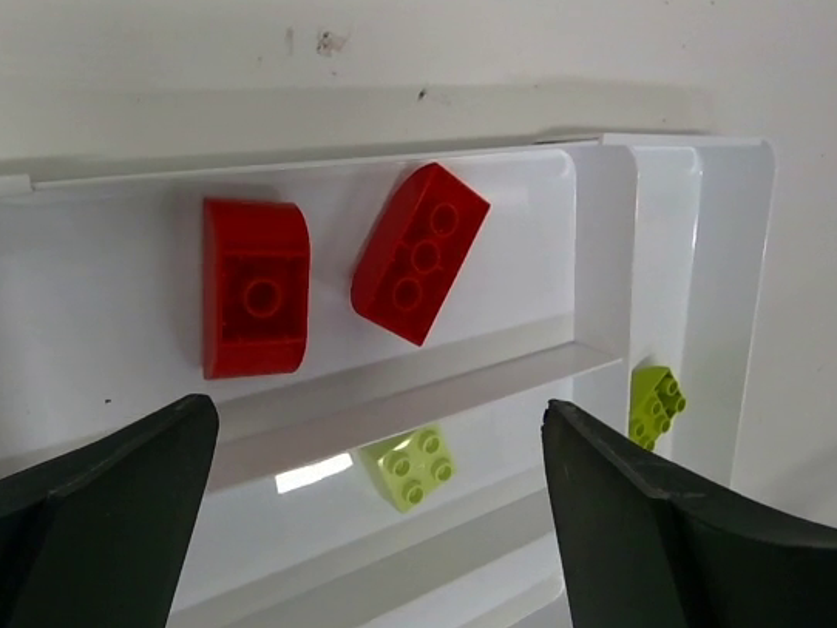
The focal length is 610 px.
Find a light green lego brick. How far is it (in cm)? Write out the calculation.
Location: (411, 465)
Endpoints: (378, 483), (445, 443)
Apparent size = sqrt((445 - 378)^2 + (483 - 443)^2) = 78 px
Actual size: about 3.3 cm
Distance = focal length * actual size / apparent size = 610 * 3.3 / 78 = 25.8 cm
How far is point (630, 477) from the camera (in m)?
0.092
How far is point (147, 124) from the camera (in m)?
0.193
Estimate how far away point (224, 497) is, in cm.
23.5
